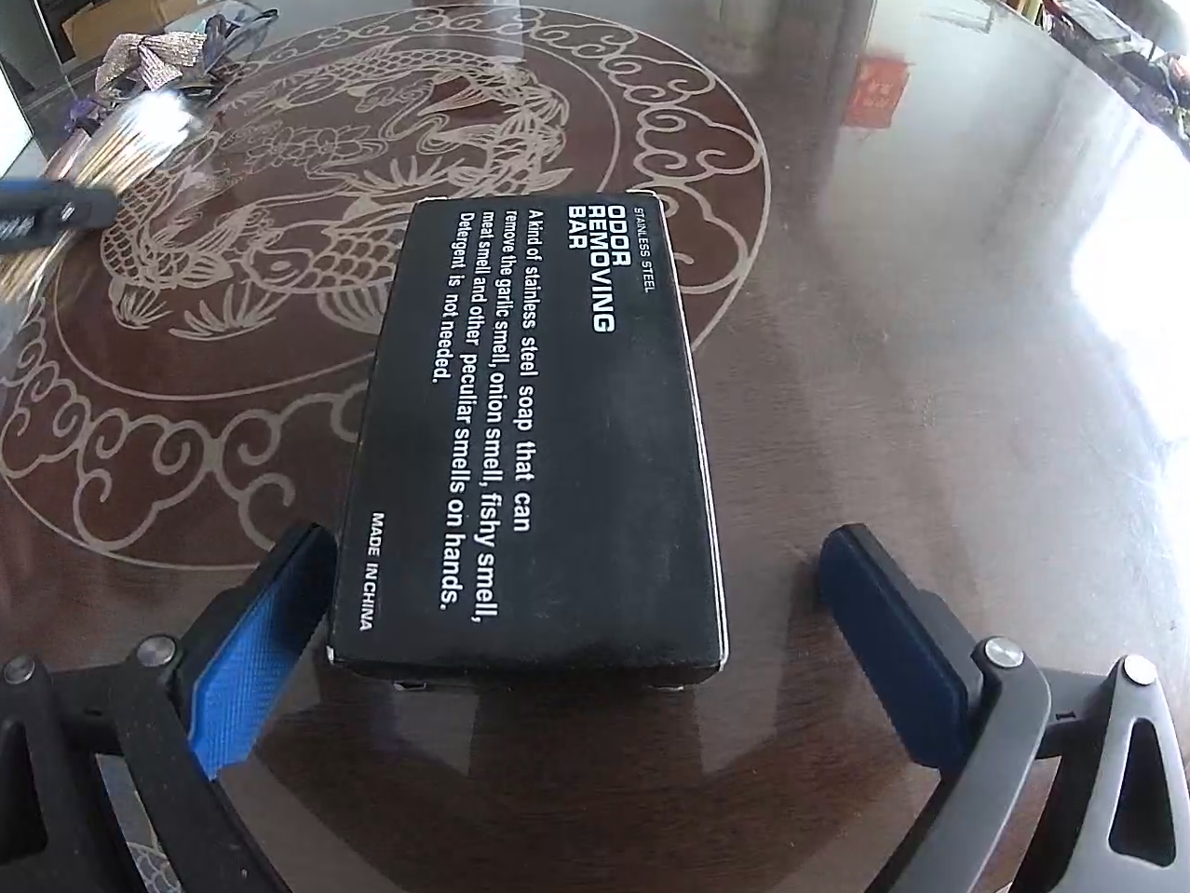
Tell me if the flat black box would slide into a 7.7 centimeters opening without touching the sides. True or false?
True

How far does the camera sit from the round brown patterned worktop? Give it in cm. Just the number.
15.1

how far the round brown patterned worktop @ (937, 329) from the flat black box @ (536, 450)
Give it in cm. Just the number.
13.2

